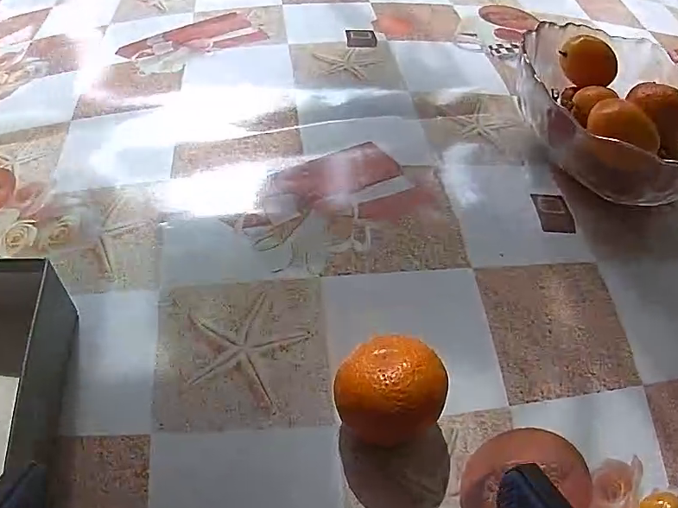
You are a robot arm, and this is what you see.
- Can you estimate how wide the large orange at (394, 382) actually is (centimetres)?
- Best guess: 3.6 cm.
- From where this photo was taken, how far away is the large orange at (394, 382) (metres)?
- It's about 0.157 m away.
